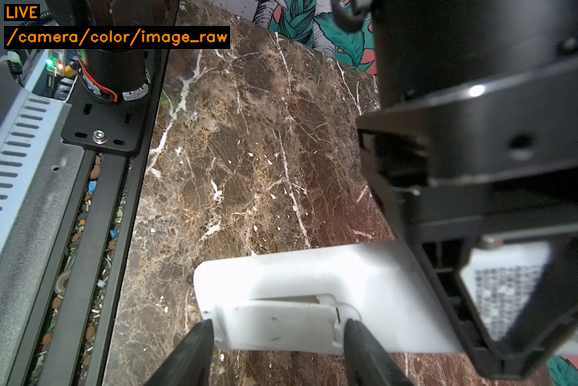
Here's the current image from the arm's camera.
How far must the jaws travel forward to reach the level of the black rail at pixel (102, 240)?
12.6 centimetres

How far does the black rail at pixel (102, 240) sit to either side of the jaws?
17.3 centimetres to the left

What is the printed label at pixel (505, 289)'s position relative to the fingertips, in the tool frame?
8.3 centimetres to the right / 2.7 centimetres up / 0.4 centimetres back

